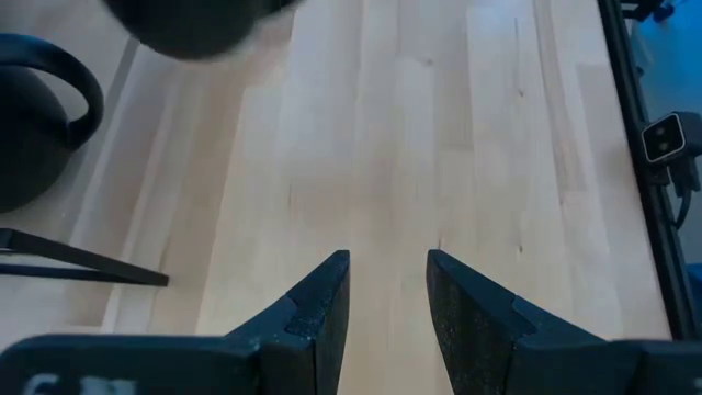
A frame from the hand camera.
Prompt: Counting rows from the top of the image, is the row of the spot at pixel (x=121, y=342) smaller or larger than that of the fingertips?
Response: larger

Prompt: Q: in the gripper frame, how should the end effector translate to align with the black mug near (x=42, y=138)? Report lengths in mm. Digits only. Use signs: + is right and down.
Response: [-195, -19]

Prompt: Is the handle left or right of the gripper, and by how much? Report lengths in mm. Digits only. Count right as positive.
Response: -170

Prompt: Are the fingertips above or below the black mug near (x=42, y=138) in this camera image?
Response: below

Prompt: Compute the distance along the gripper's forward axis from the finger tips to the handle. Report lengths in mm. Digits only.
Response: 90

